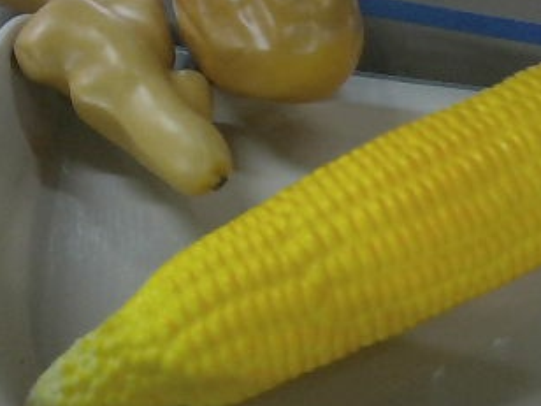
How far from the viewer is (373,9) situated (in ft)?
0.956

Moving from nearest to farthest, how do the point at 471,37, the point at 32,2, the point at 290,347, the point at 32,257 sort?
the point at 290,347, the point at 32,257, the point at 32,2, the point at 471,37

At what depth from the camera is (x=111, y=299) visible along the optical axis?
234mm

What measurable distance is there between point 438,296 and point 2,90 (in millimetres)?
138

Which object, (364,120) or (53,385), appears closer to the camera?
(53,385)

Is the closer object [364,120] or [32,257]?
[32,257]

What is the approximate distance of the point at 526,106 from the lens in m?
0.203

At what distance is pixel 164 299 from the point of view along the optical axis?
0.191 metres

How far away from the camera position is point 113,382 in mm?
192

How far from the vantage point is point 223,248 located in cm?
19.3

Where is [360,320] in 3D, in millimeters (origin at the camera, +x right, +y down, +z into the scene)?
(21, 27, 191)

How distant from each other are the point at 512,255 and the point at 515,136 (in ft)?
0.096

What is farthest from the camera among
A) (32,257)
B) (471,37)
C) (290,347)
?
(471,37)

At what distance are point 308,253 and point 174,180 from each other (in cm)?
5.3

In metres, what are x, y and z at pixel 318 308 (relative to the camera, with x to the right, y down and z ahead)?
(0.011, 0.024, 0.188)

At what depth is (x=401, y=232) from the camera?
188 millimetres

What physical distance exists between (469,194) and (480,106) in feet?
0.091

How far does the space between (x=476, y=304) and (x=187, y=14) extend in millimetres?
120

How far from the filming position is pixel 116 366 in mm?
191

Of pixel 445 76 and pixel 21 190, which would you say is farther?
pixel 445 76

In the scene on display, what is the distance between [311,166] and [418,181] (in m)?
0.068

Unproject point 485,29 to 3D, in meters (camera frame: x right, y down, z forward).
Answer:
(0.077, -0.062, 0.286)

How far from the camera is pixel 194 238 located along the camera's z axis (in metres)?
0.244
